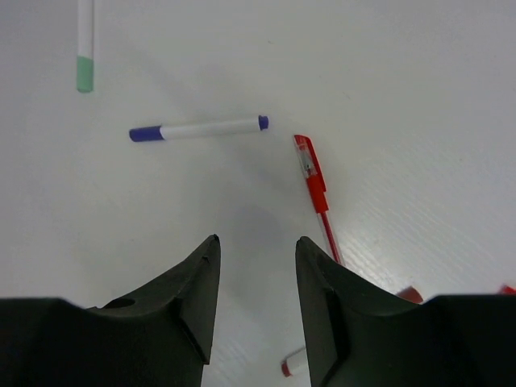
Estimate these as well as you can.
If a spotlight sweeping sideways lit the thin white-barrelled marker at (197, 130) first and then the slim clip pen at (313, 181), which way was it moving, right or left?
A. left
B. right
B.

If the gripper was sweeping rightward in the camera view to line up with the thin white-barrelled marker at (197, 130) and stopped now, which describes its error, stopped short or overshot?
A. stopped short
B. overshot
B.

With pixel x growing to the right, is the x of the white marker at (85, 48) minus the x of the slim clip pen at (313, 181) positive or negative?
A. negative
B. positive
A.

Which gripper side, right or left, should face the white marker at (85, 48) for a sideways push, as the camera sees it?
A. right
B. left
B.

